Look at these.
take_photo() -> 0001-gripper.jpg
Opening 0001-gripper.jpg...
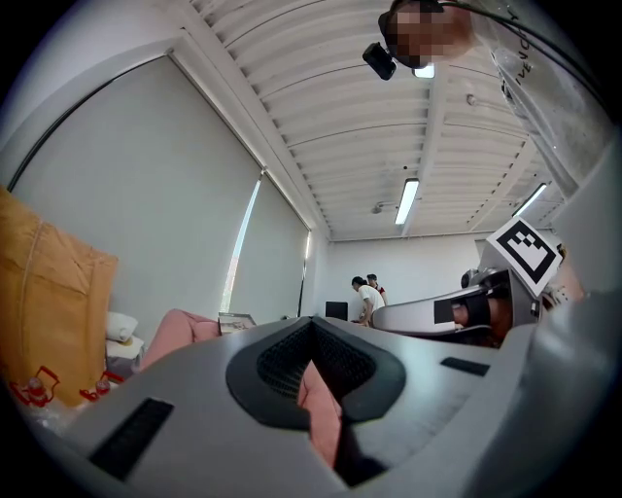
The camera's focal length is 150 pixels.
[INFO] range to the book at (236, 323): 0.5 metres
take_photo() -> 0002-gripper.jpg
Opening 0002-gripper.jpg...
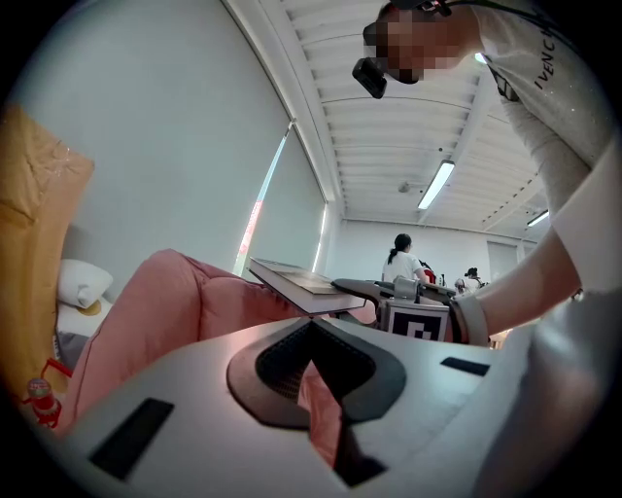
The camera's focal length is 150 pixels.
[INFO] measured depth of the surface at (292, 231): 1.7 metres
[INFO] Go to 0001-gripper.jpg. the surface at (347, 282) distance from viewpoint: 3.4 metres
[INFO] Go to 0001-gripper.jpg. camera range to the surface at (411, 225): 3.2 metres
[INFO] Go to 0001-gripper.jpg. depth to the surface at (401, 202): 2.0 metres
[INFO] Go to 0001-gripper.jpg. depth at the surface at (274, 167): 1.8 metres
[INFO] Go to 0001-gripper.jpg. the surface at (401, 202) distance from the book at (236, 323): 2.5 metres
